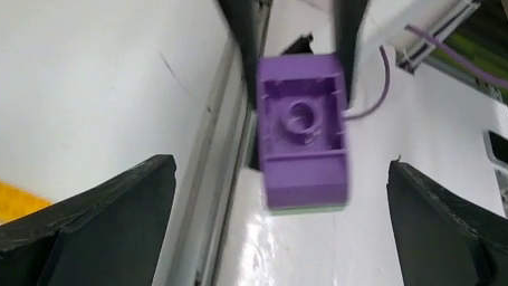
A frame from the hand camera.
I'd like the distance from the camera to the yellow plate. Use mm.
407

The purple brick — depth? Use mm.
172

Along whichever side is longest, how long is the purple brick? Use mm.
60

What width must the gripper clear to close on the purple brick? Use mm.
33

